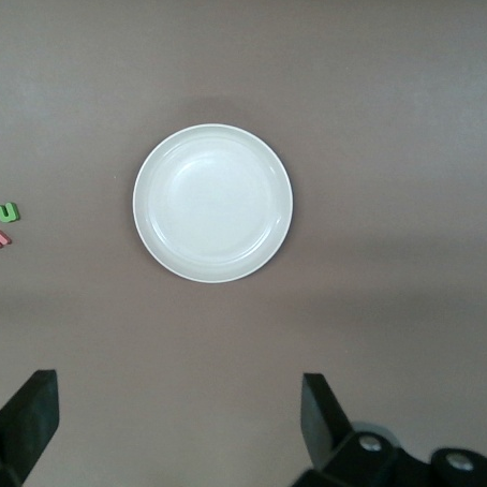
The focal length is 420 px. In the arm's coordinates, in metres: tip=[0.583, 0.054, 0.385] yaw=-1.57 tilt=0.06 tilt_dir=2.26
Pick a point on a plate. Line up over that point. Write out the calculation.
Plate: pixel (214, 203)
Going straight down, the gripper lands at: (212, 232)
Gap right in the image: about 0.002 m
Gap up in the image: about 0.038 m
Image right, in the arm's axes = (cos(yaw), sin(yaw)) = (cos(-1.57), sin(-1.57)) = (0.001, -1.000)
Image up, in the arm's axes = (-sin(yaw), cos(yaw)) = (1.000, 0.001)
Move = gap right * image right + gap up * image up = 0.002 * (0.001, -1.000) + 0.038 * (1.000, 0.001) = (0.038, -0.002) m
Goal = tip + move = (0.583, 0.054) + (0.038, -0.002) = (0.621, 0.052) m
Distance to move = sqrt(0.038^2 + (-0.002)^2) = 0.038 m
Lined up to begin with (within 0.02 m)? 0.038 >= 0.02, so no
